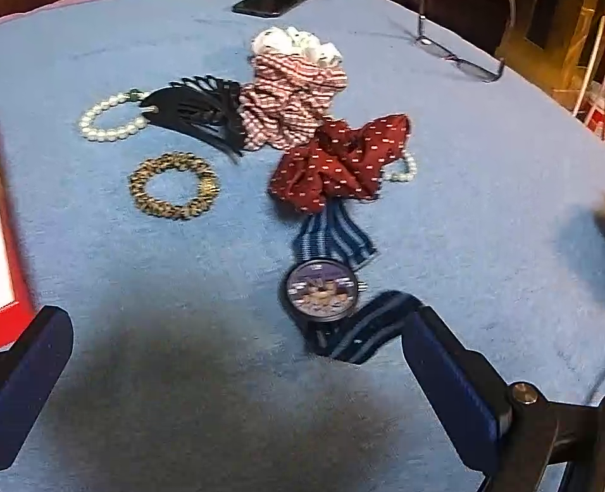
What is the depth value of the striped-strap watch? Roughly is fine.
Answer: I'd say 200 mm.
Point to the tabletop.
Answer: (179, 438)
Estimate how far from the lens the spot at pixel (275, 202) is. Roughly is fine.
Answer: Somewhere near 250 mm.
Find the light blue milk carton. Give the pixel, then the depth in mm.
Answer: There isn't a light blue milk carton in this view.
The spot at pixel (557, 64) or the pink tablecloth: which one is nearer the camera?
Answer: I can't see the pink tablecloth here.
